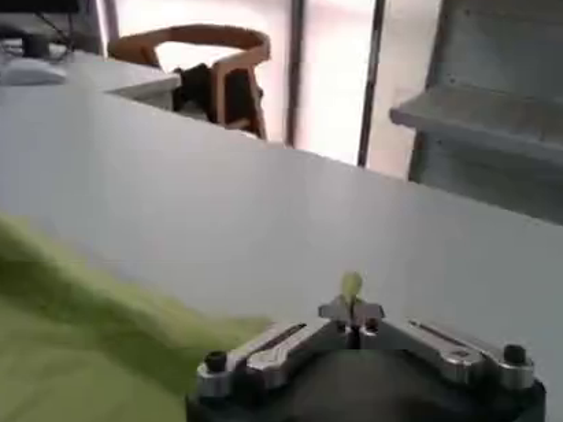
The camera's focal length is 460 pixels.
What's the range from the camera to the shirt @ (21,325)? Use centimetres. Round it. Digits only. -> 33
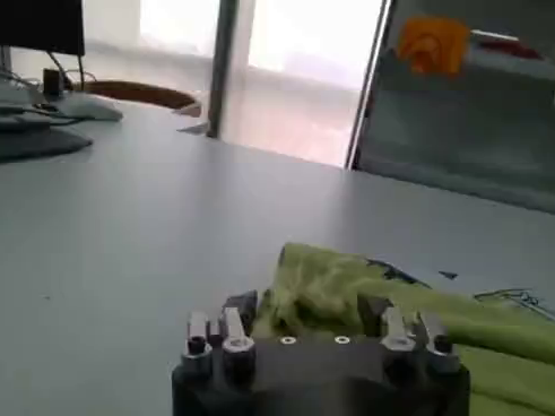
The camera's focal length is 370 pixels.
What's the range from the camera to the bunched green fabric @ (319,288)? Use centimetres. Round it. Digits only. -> 24
